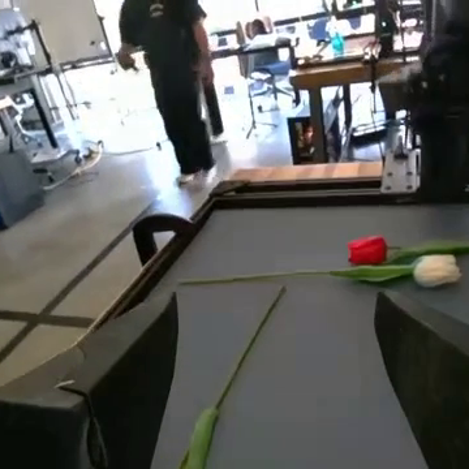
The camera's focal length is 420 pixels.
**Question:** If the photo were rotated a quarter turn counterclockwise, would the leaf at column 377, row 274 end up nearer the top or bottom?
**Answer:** top

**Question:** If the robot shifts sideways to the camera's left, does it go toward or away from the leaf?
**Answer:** away from

